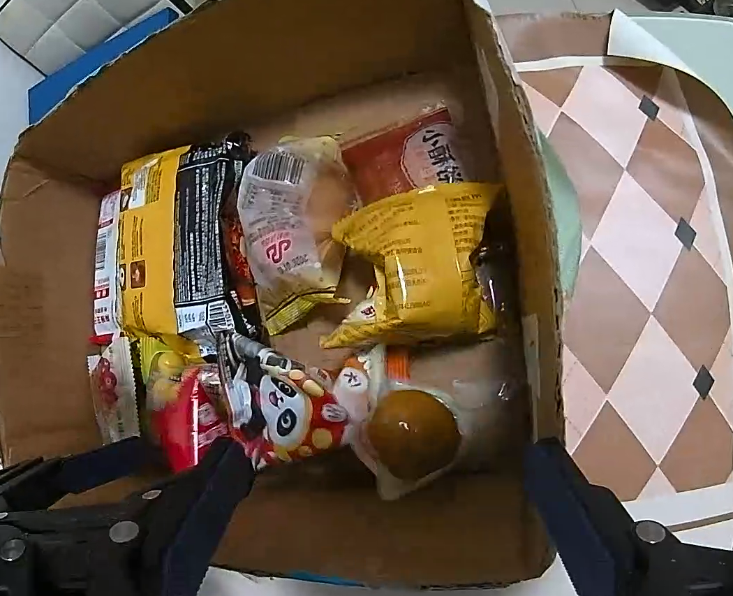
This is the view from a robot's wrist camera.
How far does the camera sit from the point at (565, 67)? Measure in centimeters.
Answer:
22.1 centimeters
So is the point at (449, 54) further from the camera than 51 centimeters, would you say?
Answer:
Nope
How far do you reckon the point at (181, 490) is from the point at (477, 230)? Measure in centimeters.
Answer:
14.8 centimeters
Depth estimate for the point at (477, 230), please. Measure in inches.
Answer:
7.0 inches
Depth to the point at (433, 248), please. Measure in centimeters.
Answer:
17.2 centimeters
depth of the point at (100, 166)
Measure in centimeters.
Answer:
29.5 centimeters
